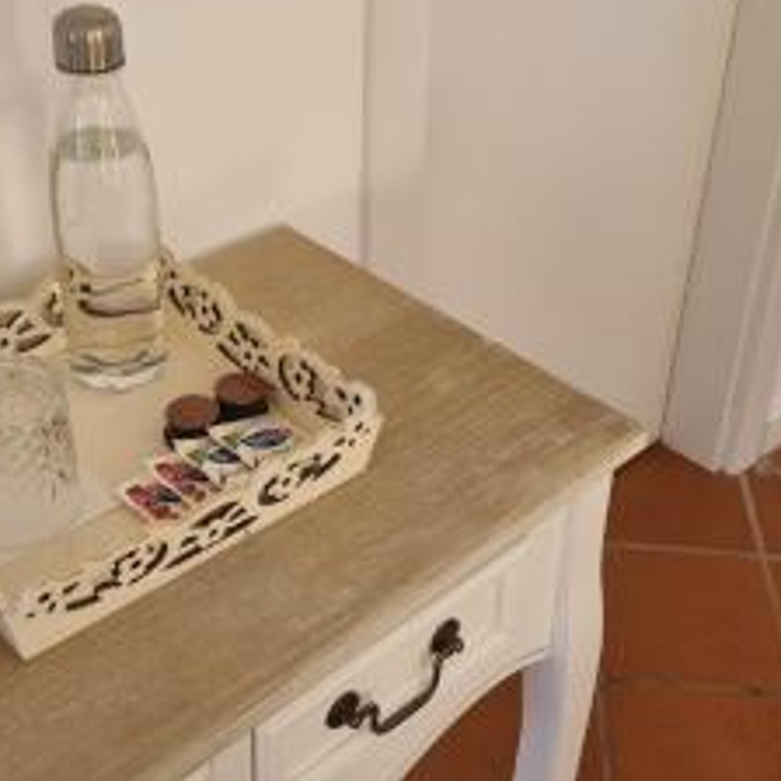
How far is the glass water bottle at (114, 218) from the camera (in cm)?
97.1
